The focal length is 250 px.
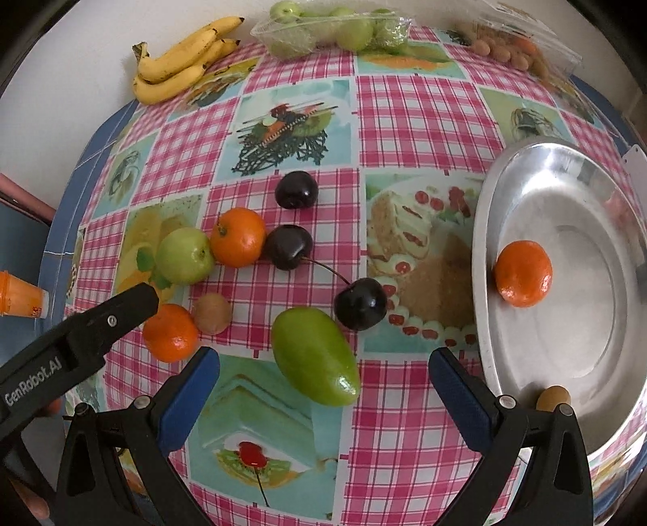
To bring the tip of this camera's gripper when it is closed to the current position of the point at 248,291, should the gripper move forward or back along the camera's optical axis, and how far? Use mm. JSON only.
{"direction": "forward", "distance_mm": 23}

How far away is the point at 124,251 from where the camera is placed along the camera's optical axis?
0.630 ft

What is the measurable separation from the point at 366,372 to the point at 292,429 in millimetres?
56

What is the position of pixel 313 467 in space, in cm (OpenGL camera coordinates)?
(-0.5, -11.4, -11.7)

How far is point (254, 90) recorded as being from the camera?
20.2 centimetres

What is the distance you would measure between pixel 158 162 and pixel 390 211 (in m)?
0.252

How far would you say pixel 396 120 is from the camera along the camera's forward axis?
160 millimetres

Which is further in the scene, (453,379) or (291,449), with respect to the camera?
(291,449)

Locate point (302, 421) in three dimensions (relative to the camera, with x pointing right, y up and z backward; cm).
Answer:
(-1.2, -8.3, -12.7)

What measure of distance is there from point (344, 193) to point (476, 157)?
10.6 centimetres

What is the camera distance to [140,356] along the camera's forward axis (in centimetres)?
16.0

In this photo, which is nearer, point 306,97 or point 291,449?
point 291,449

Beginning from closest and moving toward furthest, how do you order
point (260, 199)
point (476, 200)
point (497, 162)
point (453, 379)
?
1. point (453, 379)
2. point (497, 162)
3. point (476, 200)
4. point (260, 199)

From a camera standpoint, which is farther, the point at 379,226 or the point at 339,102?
the point at 339,102

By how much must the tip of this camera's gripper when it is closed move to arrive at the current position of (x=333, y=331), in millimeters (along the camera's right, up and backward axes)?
(4, 12, 19)

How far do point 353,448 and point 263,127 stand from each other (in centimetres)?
24.9

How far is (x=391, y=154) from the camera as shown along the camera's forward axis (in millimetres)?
154

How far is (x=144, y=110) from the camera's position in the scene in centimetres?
27.6

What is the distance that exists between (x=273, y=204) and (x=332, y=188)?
0.136 ft

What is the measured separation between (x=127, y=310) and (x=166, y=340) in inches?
1.63

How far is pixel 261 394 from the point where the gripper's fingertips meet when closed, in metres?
0.051

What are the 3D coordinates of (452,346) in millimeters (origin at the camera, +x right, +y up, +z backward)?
(72, -38, -121)

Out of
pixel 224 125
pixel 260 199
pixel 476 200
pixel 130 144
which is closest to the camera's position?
pixel 476 200

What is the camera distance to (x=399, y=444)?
0.371 feet

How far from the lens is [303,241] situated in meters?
0.137

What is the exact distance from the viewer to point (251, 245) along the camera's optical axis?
0.438 ft

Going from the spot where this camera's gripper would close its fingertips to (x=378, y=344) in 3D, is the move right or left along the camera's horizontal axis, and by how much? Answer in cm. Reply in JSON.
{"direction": "right", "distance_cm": 2.9}
